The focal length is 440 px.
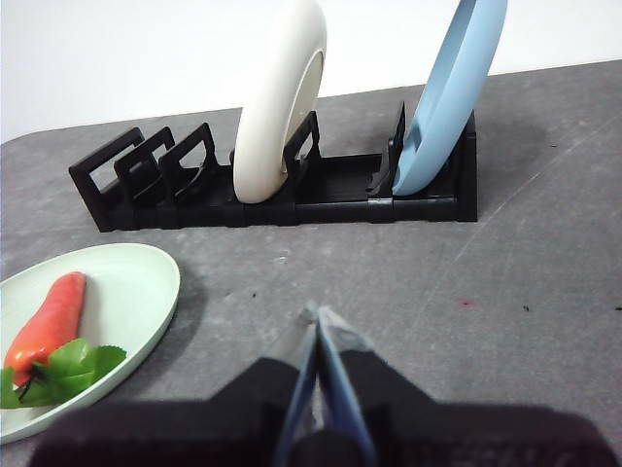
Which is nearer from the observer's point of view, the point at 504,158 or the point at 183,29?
the point at 504,158

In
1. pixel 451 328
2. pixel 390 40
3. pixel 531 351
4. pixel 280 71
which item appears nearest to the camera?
pixel 531 351

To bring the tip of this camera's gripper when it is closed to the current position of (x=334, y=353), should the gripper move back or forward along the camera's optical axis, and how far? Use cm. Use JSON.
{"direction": "back", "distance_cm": 3.6}

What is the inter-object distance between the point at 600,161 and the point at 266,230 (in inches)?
12.83

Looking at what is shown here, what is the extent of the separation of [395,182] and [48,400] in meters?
0.302

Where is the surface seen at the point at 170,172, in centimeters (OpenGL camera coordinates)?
(-15.1, 6.0, -44.7)

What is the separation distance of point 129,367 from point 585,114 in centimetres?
53.8

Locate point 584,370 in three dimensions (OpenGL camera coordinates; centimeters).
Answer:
(14.5, -7.5, -24.0)

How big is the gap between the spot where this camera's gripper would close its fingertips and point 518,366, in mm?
170

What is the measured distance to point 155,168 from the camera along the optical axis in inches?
20.17

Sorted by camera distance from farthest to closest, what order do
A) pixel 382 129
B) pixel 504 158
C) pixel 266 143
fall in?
pixel 382 129, pixel 504 158, pixel 266 143

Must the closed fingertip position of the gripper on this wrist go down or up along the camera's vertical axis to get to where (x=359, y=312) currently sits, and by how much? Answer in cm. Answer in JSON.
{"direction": "down", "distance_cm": 3.1}

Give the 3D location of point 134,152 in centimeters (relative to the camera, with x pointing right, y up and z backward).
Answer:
(-19.9, 8.6, -47.5)

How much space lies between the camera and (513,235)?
34.9cm

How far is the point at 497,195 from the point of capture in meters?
0.404

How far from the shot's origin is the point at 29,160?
0.790 metres

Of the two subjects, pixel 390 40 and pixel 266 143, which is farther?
pixel 390 40

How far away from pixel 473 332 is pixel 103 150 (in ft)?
1.381

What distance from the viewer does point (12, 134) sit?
3.149ft

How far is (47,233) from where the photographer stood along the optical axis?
51.9cm

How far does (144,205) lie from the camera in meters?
0.482

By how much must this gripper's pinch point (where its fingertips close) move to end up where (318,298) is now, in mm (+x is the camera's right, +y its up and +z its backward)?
(0, -24, -198)

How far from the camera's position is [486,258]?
1.091ft

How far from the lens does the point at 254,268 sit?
0.381 metres

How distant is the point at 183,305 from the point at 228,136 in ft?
1.297

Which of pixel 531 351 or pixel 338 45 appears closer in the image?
pixel 531 351

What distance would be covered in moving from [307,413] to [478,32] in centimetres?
26.1
